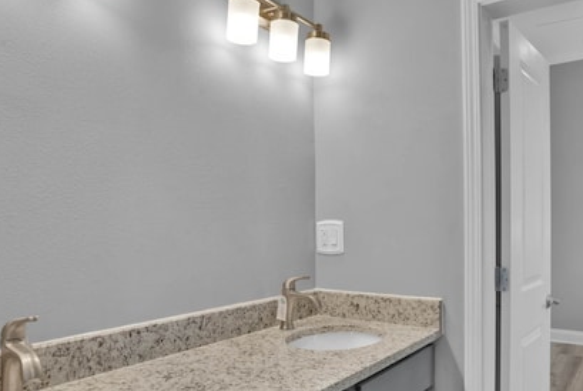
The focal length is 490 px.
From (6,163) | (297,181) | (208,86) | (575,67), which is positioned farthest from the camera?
(575,67)

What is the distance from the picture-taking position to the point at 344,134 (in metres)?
1.95

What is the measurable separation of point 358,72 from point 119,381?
4.42 ft

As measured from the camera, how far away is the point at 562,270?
14.4 feet

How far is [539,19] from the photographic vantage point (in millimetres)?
3231

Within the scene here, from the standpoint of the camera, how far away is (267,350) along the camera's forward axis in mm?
1442

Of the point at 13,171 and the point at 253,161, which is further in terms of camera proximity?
the point at 253,161

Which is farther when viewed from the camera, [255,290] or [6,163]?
[255,290]

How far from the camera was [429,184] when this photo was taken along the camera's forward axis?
5.65ft

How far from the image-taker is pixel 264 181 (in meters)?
1.80

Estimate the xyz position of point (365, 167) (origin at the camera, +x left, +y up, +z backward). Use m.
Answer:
(-0.29, 0.11, -1.88)

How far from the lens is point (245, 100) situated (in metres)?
1.74

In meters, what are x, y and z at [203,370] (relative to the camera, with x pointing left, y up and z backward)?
(0.22, -0.45, -1.26)

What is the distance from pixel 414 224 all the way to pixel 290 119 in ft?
2.04

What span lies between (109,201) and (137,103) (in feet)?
0.93

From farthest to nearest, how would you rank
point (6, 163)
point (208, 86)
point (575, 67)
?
point (575, 67)
point (208, 86)
point (6, 163)

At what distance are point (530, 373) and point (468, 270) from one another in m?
0.65

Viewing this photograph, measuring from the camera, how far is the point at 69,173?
1230 millimetres

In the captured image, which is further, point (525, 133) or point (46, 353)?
point (525, 133)

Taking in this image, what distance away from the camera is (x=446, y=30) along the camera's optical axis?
67.4 inches

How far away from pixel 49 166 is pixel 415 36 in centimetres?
127

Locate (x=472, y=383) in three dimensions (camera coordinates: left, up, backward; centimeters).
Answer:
(-61, -63, -160)

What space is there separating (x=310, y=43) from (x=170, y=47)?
0.57 meters
